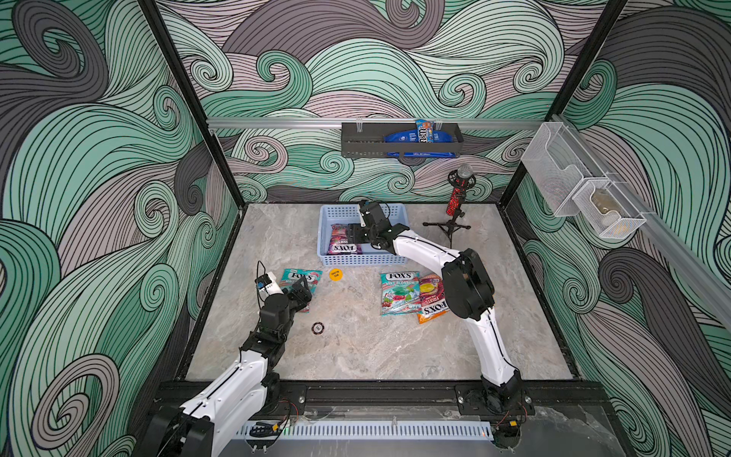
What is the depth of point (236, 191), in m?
1.204
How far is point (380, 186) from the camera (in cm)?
121.5
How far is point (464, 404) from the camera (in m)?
0.734
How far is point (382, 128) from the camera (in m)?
0.964
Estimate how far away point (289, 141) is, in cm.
104.9
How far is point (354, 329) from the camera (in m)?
0.879
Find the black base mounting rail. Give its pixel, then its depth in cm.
(575, 403), 74.9 cm
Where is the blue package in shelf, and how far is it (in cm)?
(407, 136), 94.9 cm
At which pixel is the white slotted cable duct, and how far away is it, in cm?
(247, 431), 70.7 cm
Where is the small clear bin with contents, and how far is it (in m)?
(600, 202), 0.689 m
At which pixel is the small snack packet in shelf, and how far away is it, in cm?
(425, 128), 92.7 cm
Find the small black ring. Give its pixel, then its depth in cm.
(317, 328), 87.8 cm
